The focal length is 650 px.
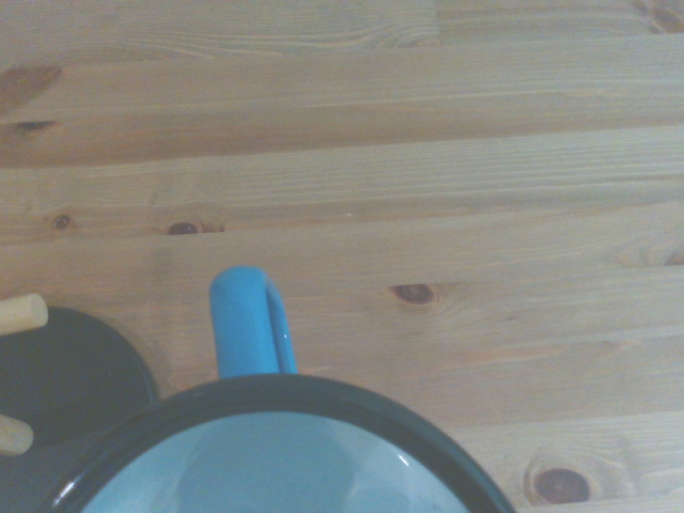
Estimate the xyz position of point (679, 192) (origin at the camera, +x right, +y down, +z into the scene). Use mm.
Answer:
(232, -44, 450)

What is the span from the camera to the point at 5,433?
0.339 meters

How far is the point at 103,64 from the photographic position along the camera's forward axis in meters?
0.478

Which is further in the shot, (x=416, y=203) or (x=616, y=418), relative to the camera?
(x=416, y=203)

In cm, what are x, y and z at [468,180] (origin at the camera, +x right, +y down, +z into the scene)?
(8.8, -5.3, 44.9)

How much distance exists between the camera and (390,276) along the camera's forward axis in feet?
1.391

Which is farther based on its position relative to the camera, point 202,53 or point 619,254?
point 202,53

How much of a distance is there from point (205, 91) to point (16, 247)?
0.547 ft

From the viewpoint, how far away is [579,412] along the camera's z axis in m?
0.396

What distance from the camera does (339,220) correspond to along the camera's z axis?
1.432 ft

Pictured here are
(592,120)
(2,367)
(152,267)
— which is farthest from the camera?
(592,120)

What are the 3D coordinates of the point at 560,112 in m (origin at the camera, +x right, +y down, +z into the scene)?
(0.157, -0.104, 0.469)

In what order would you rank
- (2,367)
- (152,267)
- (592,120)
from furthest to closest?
(592,120) → (152,267) → (2,367)

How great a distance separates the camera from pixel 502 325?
414mm

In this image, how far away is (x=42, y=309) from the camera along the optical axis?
190mm

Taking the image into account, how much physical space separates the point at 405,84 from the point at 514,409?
240mm

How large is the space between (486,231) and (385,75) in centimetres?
14.0

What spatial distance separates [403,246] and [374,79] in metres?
0.132

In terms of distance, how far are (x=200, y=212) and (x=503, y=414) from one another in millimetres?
234

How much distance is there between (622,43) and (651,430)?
0.285 metres

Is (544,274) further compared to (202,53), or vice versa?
(202,53)

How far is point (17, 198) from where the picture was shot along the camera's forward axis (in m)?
0.438

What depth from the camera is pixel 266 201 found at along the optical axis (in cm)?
44.0
